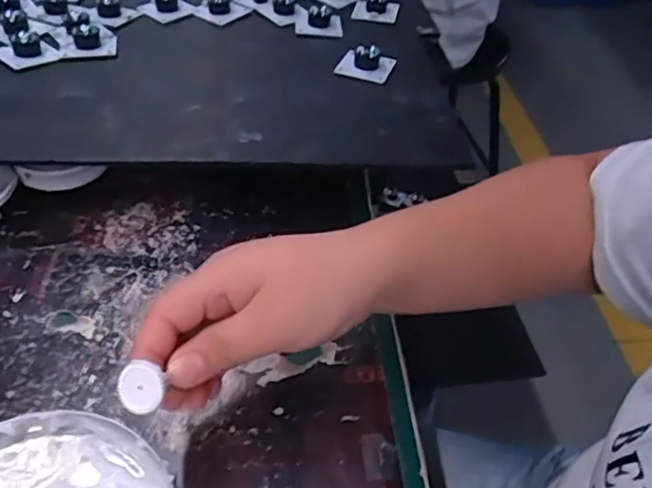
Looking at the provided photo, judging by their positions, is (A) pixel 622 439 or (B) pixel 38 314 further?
(B) pixel 38 314

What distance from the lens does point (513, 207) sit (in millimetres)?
356

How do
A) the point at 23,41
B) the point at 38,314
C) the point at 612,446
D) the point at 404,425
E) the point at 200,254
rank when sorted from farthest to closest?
the point at 23,41, the point at 200,254, the point at 38,314, the point at 404,425, the point at 612,446

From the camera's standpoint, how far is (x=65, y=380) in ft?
1.080

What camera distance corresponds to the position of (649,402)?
28.5 cm

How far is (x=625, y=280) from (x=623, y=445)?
3.40 inches

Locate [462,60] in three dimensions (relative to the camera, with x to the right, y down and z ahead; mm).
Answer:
(272, -365, 1189)

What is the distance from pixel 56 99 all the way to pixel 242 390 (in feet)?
0.845

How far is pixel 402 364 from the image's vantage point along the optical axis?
348 mm

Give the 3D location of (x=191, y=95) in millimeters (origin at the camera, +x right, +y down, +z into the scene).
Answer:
(-101, -111, 448)

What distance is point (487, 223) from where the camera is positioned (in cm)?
34.6

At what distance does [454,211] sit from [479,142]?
1.562 meters

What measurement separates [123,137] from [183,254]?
0.286ft

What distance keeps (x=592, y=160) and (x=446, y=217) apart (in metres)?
0.110

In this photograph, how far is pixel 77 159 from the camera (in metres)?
0.376

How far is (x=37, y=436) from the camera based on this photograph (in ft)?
0.992

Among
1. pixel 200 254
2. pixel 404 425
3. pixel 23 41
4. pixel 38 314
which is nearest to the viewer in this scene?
pixel 404 425

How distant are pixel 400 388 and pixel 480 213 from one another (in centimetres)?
11.0

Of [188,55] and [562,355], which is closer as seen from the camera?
[188,55]

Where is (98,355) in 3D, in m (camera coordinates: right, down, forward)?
(-0.129, 0.064, 0.340)

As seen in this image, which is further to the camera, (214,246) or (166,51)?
(166,51)

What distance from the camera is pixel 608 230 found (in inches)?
12.55

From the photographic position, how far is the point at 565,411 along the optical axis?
2.959ft
